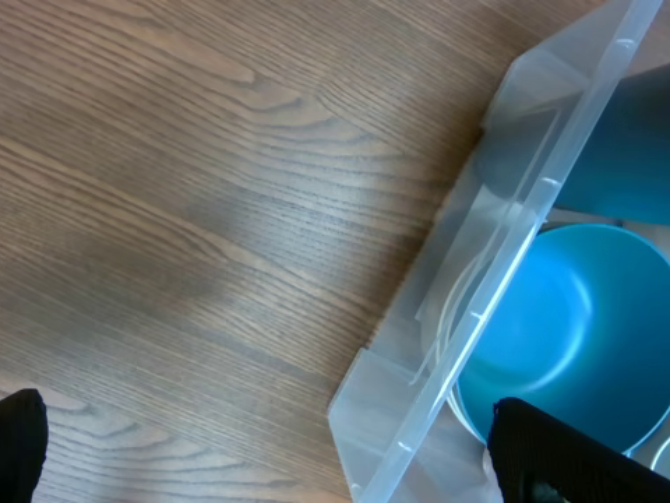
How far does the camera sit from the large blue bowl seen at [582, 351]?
About 0.358 metres
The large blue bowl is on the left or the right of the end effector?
Right
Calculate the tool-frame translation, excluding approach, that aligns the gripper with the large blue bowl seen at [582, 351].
Right by 0.248 metres / down by 0.156 metres
